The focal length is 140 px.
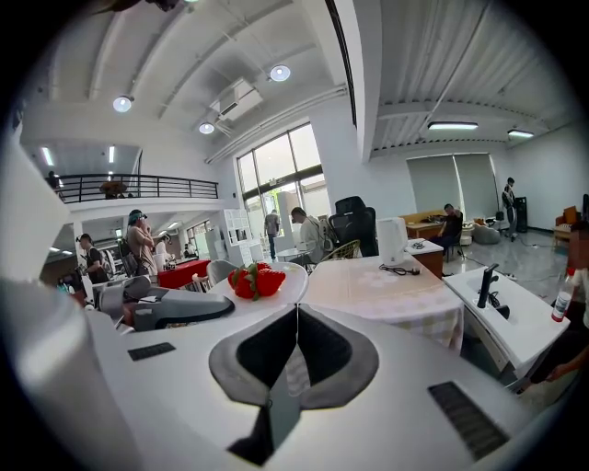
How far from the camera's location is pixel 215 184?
5.478 metres

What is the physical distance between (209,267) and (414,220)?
448.2 cm

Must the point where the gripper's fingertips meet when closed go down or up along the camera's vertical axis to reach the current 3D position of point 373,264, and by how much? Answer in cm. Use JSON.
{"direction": "down", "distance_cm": 11.5}

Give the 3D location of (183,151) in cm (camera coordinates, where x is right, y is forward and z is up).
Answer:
(-453.9, 411.5, 341.9)

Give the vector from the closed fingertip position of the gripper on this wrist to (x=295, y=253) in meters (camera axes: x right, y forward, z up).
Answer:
(-0.005, 1.463, -0.140)

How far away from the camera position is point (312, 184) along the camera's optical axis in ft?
14.955

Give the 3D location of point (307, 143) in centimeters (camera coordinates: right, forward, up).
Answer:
(37.9, 430.3, 326.9)

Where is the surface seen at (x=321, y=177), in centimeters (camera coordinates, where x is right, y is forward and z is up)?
(82.5, 439.4, 199.2)

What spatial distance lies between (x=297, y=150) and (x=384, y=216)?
11.862ft

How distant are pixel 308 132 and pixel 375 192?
3.141 meters

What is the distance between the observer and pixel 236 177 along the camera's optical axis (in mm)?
5222

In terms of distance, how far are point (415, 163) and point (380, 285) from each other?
4555 mm

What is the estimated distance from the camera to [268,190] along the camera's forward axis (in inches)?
196.91

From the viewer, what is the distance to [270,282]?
0.497ft

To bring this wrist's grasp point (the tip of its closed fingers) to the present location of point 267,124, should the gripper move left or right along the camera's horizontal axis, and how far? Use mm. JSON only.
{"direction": "left", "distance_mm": 1046}

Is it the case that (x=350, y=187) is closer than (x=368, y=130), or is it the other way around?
(x=368, y=130)

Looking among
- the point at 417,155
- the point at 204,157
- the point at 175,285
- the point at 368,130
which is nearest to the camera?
the point at 175,285

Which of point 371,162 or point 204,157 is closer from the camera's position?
point 371,162

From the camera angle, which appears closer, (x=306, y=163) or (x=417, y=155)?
(x=417, y=155)

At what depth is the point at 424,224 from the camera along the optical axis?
2705 millimetres

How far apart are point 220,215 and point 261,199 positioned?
1715mm

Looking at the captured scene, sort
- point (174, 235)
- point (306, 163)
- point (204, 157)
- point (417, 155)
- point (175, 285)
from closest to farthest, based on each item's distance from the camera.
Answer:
1. point (175, 285)
2. point (417, 155)
3. point (306, 163)
4. point (204, 157)
5. point (174, 235)

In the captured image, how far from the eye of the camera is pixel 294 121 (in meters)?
4.045

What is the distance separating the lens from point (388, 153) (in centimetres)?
319.7

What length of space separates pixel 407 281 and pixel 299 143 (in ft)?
17.312

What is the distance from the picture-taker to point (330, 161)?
3837 mm

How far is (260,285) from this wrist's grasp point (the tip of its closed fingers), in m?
0.055
